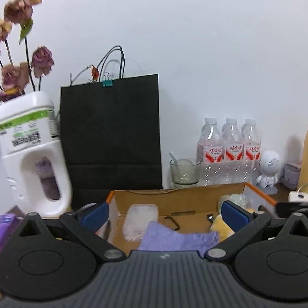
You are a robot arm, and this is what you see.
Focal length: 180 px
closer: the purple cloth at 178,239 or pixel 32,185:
pixel 32,185
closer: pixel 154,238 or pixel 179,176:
pixel 154,238
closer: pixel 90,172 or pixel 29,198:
pixel 29,198
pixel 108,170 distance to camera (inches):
16.3
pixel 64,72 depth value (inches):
18.1
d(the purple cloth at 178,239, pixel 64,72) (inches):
21.5
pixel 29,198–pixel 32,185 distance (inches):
0.9
